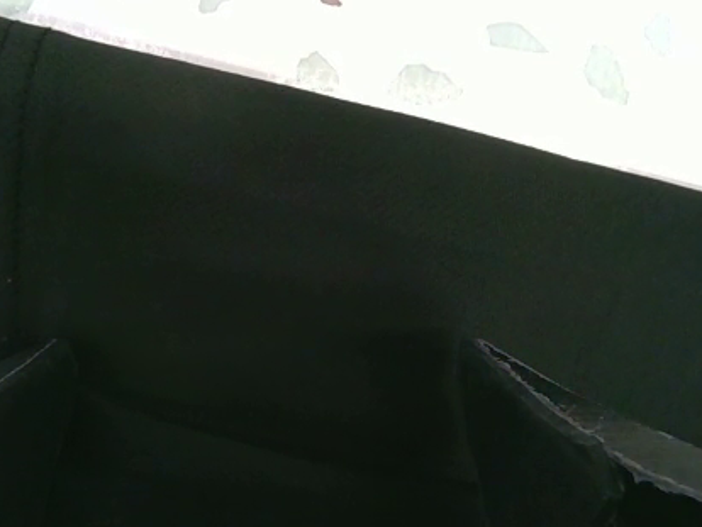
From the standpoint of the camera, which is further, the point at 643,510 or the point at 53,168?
the point at 53,168

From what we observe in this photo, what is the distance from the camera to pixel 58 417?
0.135 metres

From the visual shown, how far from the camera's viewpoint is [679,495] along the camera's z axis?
0.069 metres

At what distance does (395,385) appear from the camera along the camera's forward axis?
0.559ft

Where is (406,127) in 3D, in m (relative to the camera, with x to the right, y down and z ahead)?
(0.013, -0.032, 0.156)

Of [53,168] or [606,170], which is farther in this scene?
[606,170]

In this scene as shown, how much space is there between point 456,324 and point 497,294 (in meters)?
0.013

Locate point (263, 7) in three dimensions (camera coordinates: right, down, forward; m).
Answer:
(-0.020, -0.057, 0.145)

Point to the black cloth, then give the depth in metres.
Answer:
[339,224], 0.160 metres

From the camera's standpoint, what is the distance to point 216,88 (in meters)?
0.146

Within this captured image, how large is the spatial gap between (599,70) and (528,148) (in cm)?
2.5

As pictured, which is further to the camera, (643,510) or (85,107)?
(85,107)

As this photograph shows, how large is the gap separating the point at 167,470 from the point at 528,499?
0.091 m

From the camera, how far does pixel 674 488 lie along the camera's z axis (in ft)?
0.235

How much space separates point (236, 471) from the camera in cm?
16.4

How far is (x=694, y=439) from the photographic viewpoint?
0.614ft

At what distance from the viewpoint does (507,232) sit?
168 mm

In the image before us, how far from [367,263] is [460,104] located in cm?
4.4
